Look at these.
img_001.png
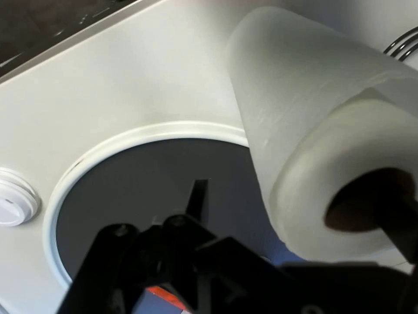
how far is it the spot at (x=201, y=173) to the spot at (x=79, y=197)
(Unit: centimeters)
17.4cm
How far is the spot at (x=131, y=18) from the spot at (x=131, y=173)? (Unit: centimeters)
19.6cm
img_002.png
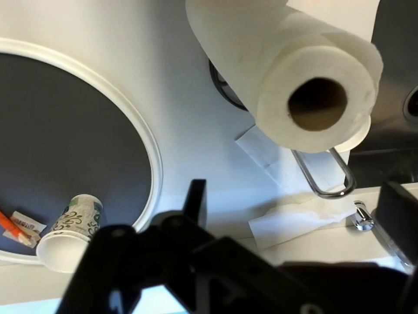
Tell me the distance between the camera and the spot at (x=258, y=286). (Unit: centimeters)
7.7cm
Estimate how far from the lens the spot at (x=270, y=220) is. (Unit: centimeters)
71.3cm
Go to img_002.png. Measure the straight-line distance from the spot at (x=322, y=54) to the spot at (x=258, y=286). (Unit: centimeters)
15.9cm
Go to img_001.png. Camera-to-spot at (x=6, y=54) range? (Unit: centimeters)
125.3cm
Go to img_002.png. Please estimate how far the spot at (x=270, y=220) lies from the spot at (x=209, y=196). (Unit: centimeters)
15.7cm
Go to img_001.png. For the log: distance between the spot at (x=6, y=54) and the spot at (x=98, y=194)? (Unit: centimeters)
108.2cm
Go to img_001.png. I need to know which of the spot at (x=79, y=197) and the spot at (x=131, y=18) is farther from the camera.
The spot at (x=79, y=197)
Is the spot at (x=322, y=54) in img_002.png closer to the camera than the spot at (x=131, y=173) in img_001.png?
Yes
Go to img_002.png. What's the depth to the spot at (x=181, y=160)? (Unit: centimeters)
61.5cm
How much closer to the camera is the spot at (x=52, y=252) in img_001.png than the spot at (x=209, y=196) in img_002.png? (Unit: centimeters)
16.5cm
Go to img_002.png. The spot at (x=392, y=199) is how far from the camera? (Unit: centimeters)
14.1cm
